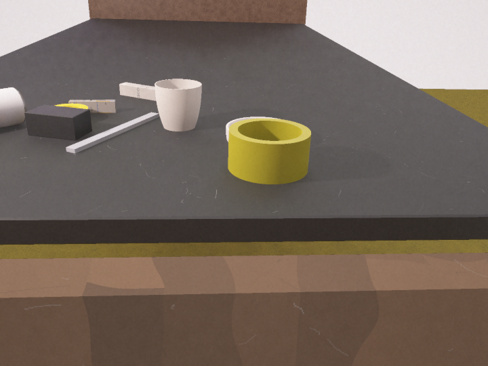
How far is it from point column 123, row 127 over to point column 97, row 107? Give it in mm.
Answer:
107
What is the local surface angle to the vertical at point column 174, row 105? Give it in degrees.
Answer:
6
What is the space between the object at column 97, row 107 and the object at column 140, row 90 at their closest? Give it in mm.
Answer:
89
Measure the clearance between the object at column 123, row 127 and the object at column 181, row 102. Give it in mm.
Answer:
28
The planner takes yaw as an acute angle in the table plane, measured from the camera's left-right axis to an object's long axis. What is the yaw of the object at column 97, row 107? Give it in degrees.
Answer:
8
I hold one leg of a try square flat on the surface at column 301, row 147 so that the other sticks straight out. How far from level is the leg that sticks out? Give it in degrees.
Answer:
0
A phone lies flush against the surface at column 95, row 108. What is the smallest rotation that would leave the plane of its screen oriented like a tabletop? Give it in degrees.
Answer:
90
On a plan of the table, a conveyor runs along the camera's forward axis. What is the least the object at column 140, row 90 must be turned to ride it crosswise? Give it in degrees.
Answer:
26
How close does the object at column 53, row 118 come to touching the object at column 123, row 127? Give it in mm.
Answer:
18
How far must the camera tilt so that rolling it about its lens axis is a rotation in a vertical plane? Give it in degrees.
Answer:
25
